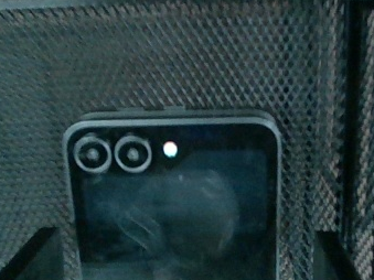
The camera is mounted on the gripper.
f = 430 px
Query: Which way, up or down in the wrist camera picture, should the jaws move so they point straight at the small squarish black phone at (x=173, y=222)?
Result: up
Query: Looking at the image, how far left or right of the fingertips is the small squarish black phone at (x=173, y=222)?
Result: 5 millimetres left
